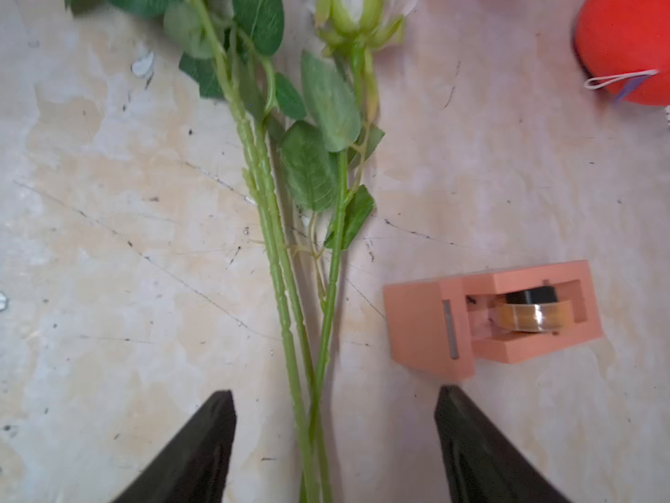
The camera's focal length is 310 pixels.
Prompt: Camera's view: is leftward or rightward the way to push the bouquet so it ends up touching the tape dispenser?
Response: rightward

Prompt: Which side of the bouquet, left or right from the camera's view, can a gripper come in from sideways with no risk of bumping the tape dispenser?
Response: left

